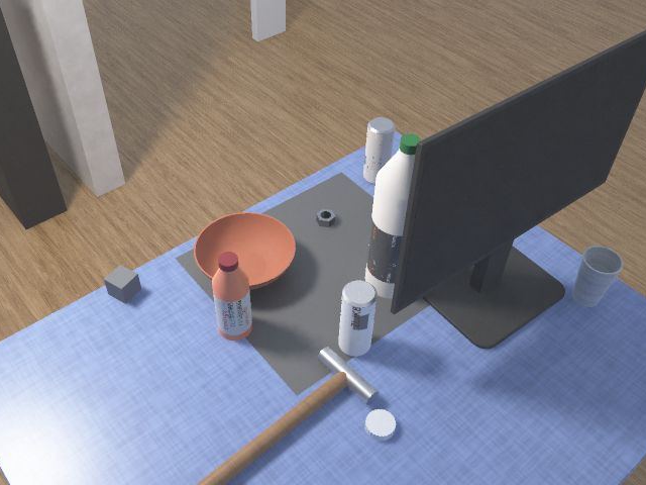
The camera is separated from the spot at pixel x=136, y=276 by 116.2 cm.
The camera is separated from the monitor seen at x=514, y=189 by 100.4 cm.
The camera is separated from the can seen at x=357, y=317 by 102.9 cm.
The camera is separated from the cup seen at x=594, y=280 by 113.6 cm.
The camera is separated from the block seen at x=122, y=284 by 114.5 cm.
The camera is separated from the spot at pixel x=247, y=284 by 105.3 cm.
